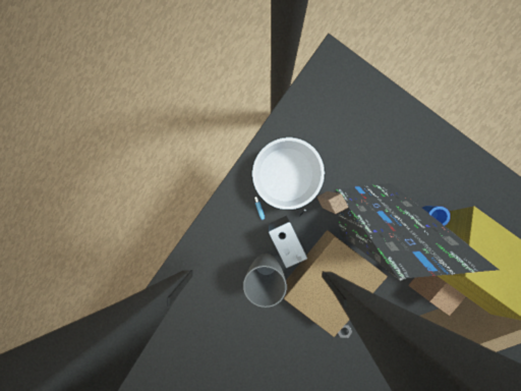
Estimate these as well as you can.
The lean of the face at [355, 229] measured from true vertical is 0°.
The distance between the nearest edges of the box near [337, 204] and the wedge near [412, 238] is 0.8 cm.
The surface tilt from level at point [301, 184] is 1°.
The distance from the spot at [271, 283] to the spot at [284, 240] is 10.0 cm.
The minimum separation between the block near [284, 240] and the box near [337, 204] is 6.9 cm.
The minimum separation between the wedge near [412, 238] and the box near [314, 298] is 0.8 cm.
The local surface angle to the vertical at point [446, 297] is 90°.
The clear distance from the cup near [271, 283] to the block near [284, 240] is 0.9 cm.
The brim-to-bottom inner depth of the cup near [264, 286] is 7.8 cm.
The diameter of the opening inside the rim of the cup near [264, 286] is 6.5 cm.
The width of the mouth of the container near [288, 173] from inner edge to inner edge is 11.1 cm.
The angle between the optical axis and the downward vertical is 5°.
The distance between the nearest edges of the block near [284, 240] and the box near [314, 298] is 2.0 cm.
